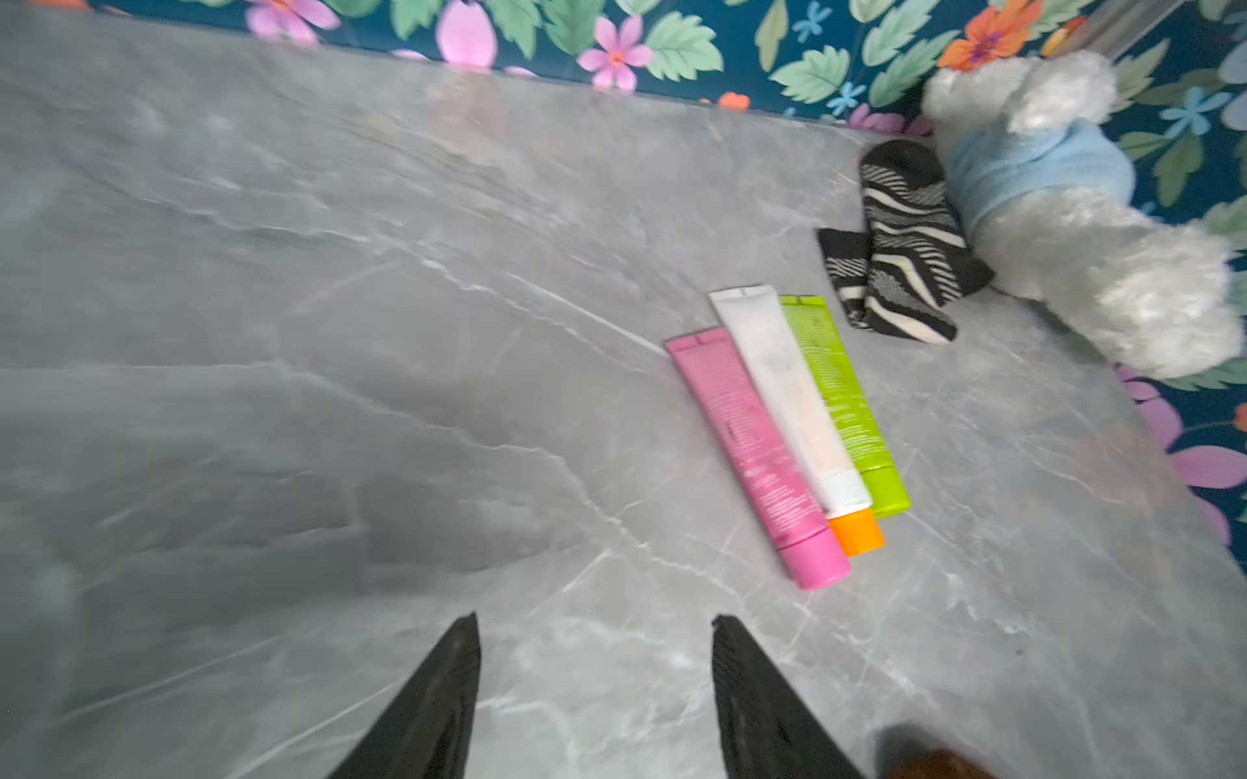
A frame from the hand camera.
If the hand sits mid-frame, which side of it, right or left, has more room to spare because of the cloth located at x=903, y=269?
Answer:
left
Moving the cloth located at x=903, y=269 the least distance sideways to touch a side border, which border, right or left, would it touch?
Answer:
right
